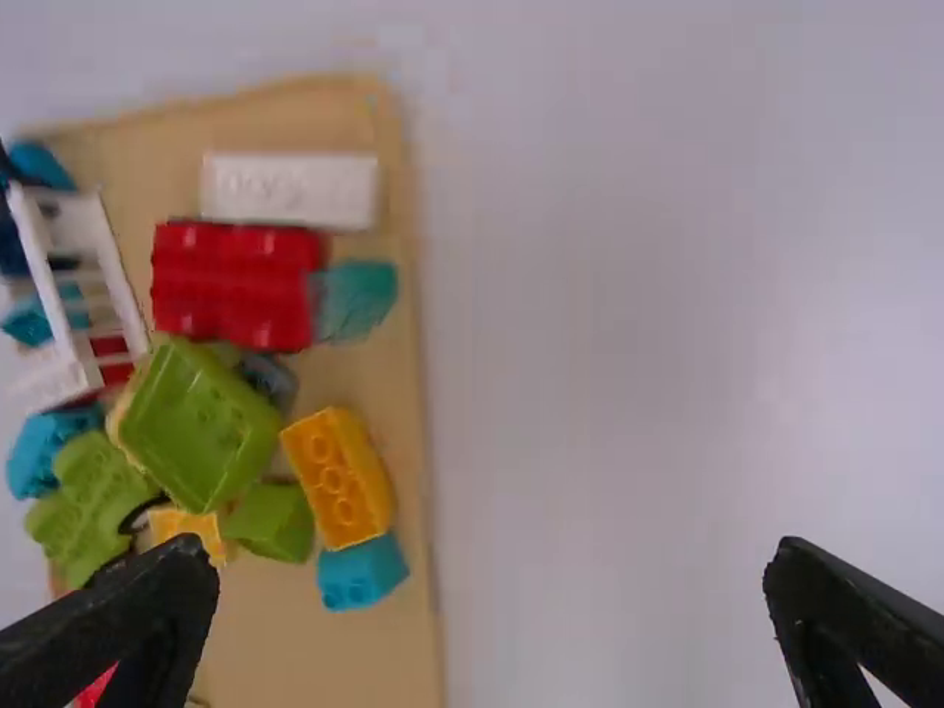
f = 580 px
Prompt: Horizontally speaking, is the blue brick at pixel x=362, y=574 right of the tool tip?
Response: Nope.

Prompt: How far forward of the tool tip is the white brick at pixel x=289, y=191, along the tool axis?
Response: About 208 mm.

Prompt: can u tell if the orange-yellow brick at pixel x=339, y=477 is left or right of gripper
Response: Left.

Prompt: In the direction the gripper is pointing, how far off is the blue brick at pixel x=362, y=574?
Response: About 126 mm.

Prompt: Is the green block sitting left or right of the fingertips?
Response: Left.

Prompt: Quick check: fingertips to the orange-yellow brick at pixel x=339, y=477, along the approach axis, how far?
Response: About 148 mm.

Prompt: how far away is the green block from the camera in this shot
Response: About 284 mm.

Prompt: how far left or right do the fingers have to go to be in line with the white brick at pixel x=289, y=191
Response: Left: 92 mm.

